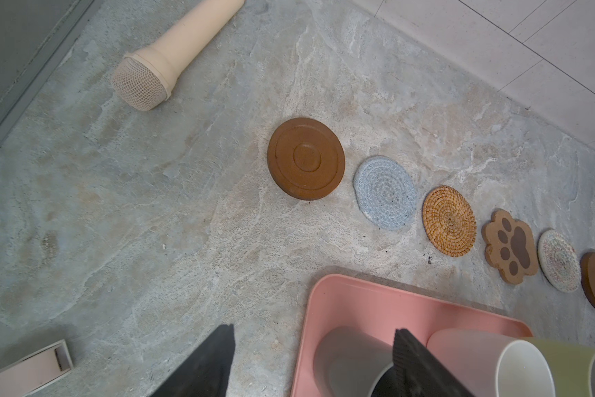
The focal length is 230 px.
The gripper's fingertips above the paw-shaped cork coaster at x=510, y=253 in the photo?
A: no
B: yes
A: no
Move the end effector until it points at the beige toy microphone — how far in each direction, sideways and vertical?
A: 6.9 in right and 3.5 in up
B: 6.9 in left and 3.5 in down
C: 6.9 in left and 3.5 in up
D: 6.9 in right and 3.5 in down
C: 6.9 in left and 3.5 in up
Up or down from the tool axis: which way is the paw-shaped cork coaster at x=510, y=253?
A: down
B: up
A: down
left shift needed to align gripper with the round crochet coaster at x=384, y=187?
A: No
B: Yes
A: No
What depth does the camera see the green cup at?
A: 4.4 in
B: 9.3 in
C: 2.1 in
B: 9.3 in
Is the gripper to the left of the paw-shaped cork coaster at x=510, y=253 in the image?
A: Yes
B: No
A: Yes
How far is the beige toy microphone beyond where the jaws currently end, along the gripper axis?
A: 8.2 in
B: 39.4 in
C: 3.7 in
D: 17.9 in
A: 8.2 in
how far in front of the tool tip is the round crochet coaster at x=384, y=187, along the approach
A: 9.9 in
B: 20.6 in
A: 9.9 in
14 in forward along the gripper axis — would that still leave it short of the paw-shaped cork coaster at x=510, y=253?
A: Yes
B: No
B: No
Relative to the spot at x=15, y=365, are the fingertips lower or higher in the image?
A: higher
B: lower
A: higher
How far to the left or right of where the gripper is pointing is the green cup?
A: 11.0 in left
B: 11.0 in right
B: 11.0 in right
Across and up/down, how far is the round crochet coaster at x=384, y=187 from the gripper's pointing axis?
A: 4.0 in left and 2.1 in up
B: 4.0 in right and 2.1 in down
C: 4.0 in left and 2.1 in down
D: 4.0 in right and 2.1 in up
B: 4.0 in right and 2.1 in down
